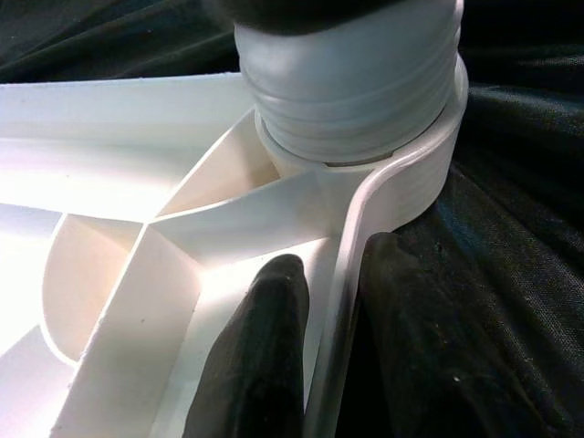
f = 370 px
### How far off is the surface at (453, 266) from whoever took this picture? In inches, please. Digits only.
4.4

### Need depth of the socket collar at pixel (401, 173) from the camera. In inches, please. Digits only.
3.8

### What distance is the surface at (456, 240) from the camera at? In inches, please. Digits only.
4.6

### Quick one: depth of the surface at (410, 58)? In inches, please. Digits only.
2.9

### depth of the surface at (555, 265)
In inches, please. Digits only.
4.1

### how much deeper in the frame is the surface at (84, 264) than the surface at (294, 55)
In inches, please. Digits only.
2.6

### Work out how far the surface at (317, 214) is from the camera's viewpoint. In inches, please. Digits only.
4.8

